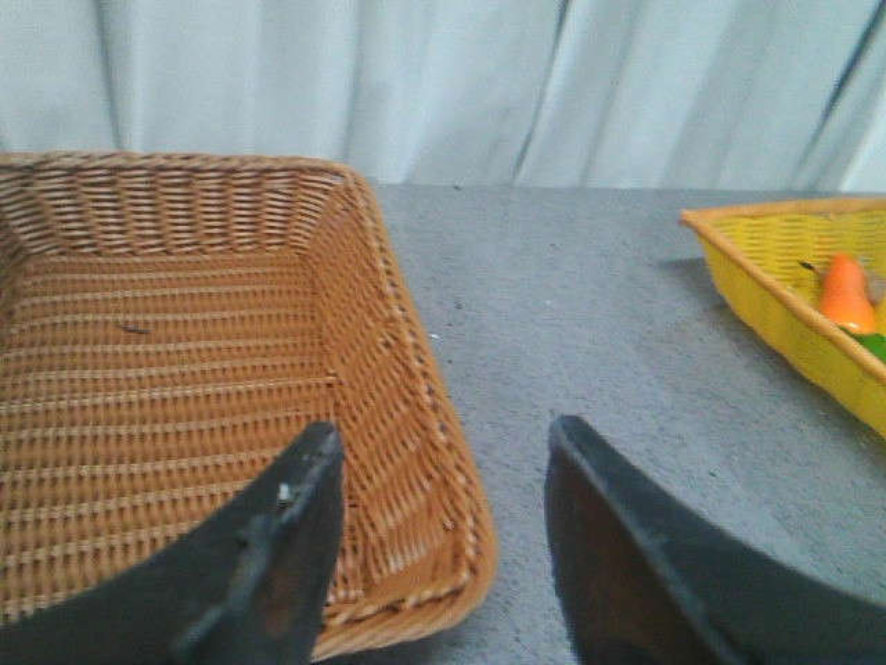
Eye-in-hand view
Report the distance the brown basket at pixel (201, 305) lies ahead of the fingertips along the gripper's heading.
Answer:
About 285 mm along the axis.
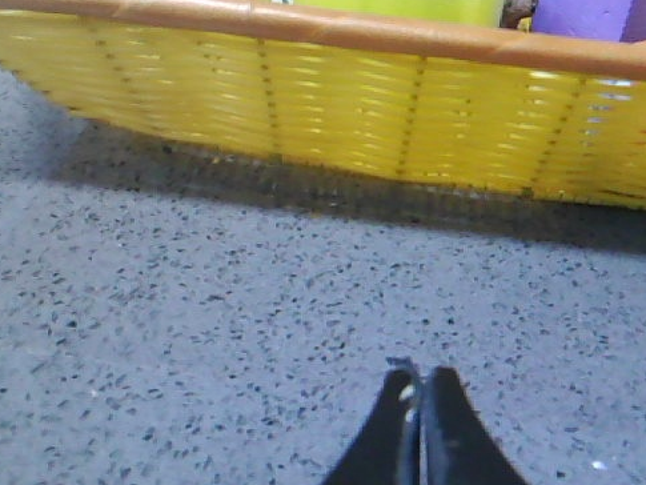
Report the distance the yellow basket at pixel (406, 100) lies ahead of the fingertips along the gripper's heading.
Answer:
About 96 mm along the axis.
